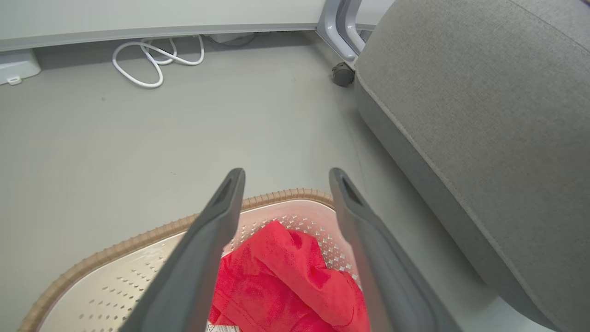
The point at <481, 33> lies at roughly 0.27 meters from the camera.
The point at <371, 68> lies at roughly 0.42 meters from the camera.
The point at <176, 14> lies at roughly 0.44 meters from the camera.
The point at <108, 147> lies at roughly 0.37 meters from the camera.
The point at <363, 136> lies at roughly 0.54 meters from the camera.
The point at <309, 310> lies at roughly 0.23 meters from the camera.
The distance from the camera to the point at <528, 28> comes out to 0.24 meters.
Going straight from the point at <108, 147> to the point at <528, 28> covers 0.61 meters.
